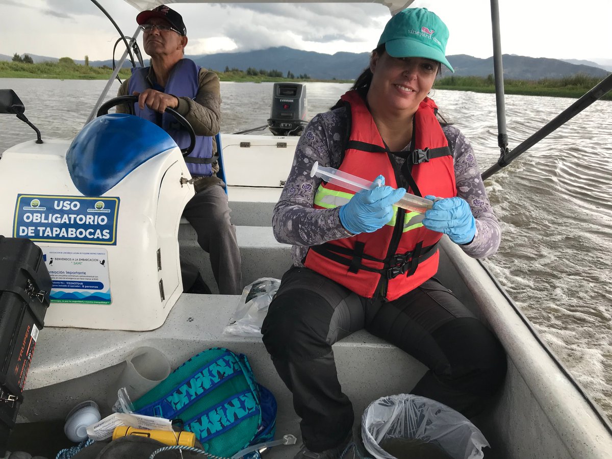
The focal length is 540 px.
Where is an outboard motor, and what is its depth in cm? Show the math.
Pixel: (288, 109)
Opposite edges: (284, 135), (291, 82)
Span in pixels = √((291 - 284)² + (135 - 82)²) = 53 px
Physical span ≈ 38.1 cm
Distance = focal length · physical span / span in pixels = 540 · 38.1 / 53 = 388.2 cm
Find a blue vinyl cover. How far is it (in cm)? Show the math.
Pixel: (112, 151)
Opposite edges: (70, 173), (160, 128)
Span in pixels = √((160 - 70)² + (173 - 128)²) = 101 px
Physical span ≈ 26.8 cm
Distance = focal length · physical span / span in pixels = 540 · 26.8 / 101 = 143.3 cm
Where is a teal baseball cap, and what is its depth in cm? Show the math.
Pixel: (416, 35)
Opposite edges: (384, 27), (445, 43)
Span in pixels = √((445 - 384)² + (43 - 27)²) = 63 px
Physical span ≈ 15.6 cm
Distance = focal length · physical span / span in pixels = 540 · 15.6 / 63 = 133.7 cm
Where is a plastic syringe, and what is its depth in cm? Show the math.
Pixel: (366, 184)
Opposite edges: (311, 169), (430, 207)
Span in pixels = √((430 - 311)² + (207 - 169)²) = 125 px
Physical span ≈ 29.1 cm
Distance = focal length · physical span / span in pixels = 540 · 29.1 / 125 = 125.7 cm
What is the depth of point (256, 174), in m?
3.03
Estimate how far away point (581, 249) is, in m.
4.20
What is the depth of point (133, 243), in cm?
138.8
